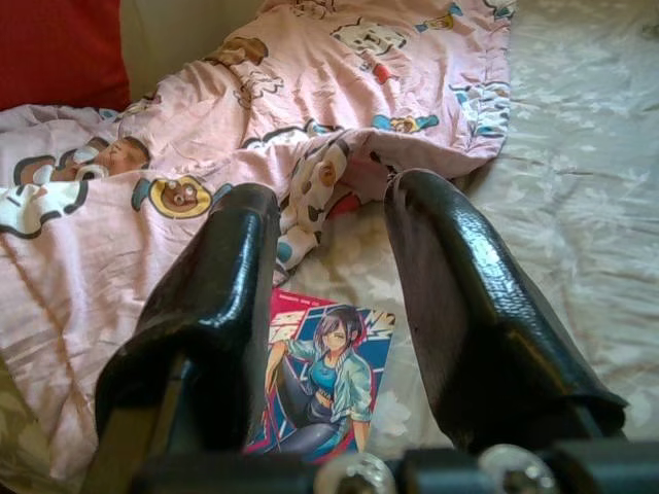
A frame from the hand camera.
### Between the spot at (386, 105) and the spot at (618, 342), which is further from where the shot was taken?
spot at (386, 105)

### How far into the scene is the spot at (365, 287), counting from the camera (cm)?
48.2

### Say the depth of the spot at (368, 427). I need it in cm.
35.6

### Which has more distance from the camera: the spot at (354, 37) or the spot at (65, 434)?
spot at (354, 37)

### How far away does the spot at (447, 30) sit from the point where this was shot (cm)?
99.7

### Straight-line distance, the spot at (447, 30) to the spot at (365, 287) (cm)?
80.6

